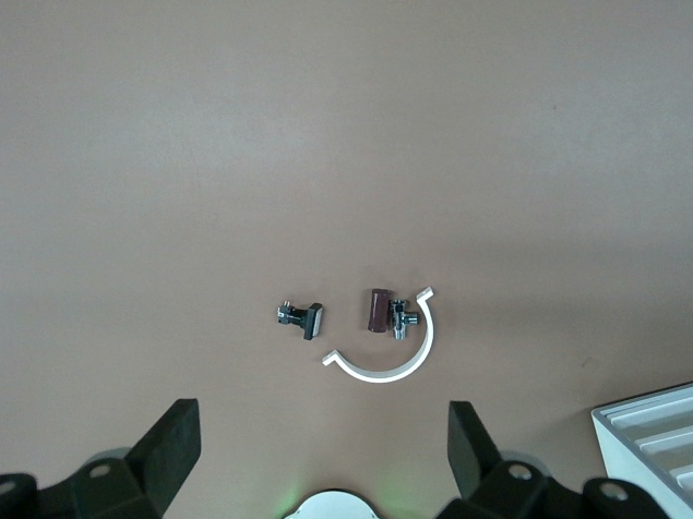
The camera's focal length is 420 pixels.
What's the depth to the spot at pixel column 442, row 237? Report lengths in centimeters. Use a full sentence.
The range from the camera to the spot at pixel column 442, row 237 is 61.9 cm.
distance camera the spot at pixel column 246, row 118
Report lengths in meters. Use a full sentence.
The spot at pixel column 246, row 118 appears at a camera distance of 0.603 m.
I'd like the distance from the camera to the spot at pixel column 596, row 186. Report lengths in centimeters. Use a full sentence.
From the viewpoint of this photo, the spot at pixel column 596, row 186 is 59.5 cm away.
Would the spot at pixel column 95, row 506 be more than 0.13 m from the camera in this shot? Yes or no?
no
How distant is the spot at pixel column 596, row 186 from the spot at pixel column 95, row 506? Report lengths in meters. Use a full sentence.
Taking depth into account, the spot at pixel column 95, row 506 and the spot at pixel column 596, row 186 are 0.669 m apart.
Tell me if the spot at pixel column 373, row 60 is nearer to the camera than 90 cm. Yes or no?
yes
